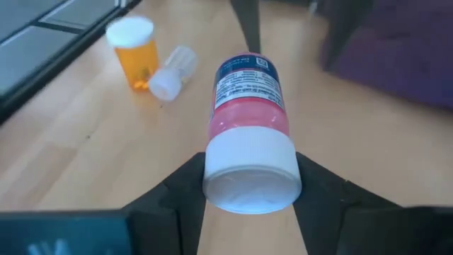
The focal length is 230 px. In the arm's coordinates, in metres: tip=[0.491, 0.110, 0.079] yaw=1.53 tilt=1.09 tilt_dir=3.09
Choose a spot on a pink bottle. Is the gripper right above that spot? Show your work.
Pink bottle: at (247, 106)
Going straight down, the gripper lands at: (247, 166)
Error right in the picture ≈ -0.002 m
Error up in the picture ≈ 0.013 m
Picture right, in the arm's axes = (cos(yaw), sin(yaw)) = (cos(1.53), sin(1.53)) = (0.041, 0.999)
Picture up, in the arm's axes = (-sin(yaw), cos(yaw)) = (-0.999, 0.041)
Move = error right · picture right + error up · picture up = -0.002 · (0.041, 0.999) + 0.013 · (-0.999, 0.041) = (-0.013, -0.001) m
New position = tip + move = (0.491, 0.110) + (-0.013, -0.001) = (0.478, 0.109) m
Distance to move = √((-0.013)² + (-0.001)²) = 0.013 m
Lined up (within 0.02 m)? 0.013 < 0.02, so yes
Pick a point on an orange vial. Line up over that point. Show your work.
Orange vial: at (133, 52)
Going straight down, the gripper lands at: (247, 166)
Error right in the picture ≈ -0.098 m
Error up in the picture ≈ 0.139 m
Picture right, in the arm's axes = (cos(yaw), sin(yaw)) = (cos(1.53), sin(1.53)) = (0.041, 0.999)
Picture up, in the arm's axes = (-sin(yaw), cos(yaw)) = (-0.999, 0.041)
Move = error right · picture right + error up · picture up = -0.098 · (0.041, 0.999) + 0.139 · (-0.999, 0.041) = (-0.143, -0.092) m
New position = tip + move = (0.491, 0.110) + (-0.143, -0.092) = (0.348, 0.018) m
Distance to move = √((-0.143)² + (-0.092)²) = 0.170 m
Lined up already (within 0.02 m)? 0.170 ≥ 0.02, so no
